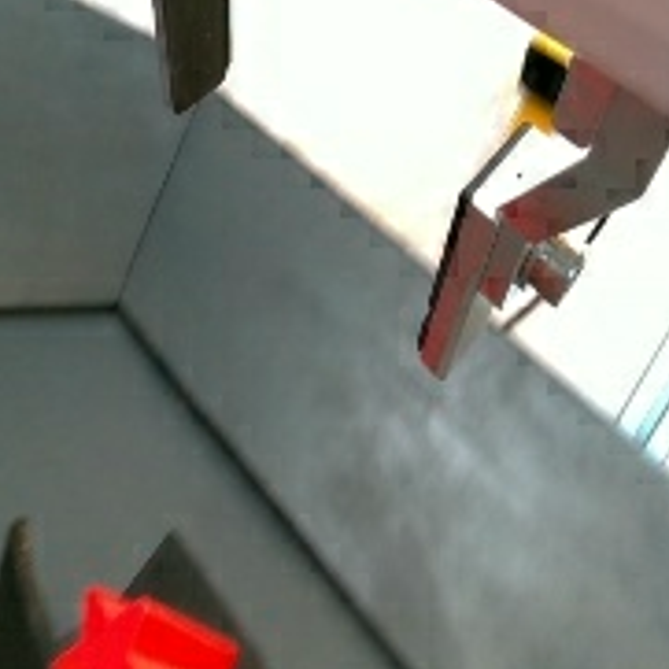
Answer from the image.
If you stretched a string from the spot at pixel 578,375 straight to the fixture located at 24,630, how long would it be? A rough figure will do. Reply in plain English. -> It comes to 473 millimeters.
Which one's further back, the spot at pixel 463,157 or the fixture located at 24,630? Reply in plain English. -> The spot at pixel 463,157, I'd say.
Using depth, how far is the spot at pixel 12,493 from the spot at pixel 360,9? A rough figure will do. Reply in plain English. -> Looks like 479 millimeters.
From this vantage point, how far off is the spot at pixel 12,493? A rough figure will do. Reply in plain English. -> Maybe 301 millimeters.
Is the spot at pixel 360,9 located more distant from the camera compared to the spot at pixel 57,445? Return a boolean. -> true
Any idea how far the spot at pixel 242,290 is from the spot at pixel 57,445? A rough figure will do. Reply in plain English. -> roughly 190 millimeters
